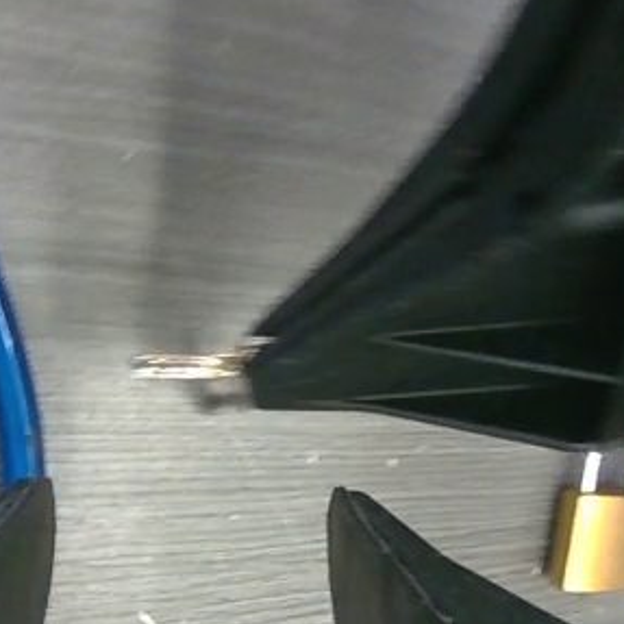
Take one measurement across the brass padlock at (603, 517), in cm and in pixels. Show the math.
Physical size ≈ 5.3 cm
Opposite edges: (592, 593), (610, 470)
Apparent size = √((610 − 592)² + (593 − 470)²) = 124 px
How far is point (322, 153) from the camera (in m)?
0.261
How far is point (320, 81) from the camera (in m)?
0.257
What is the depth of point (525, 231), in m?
0.139
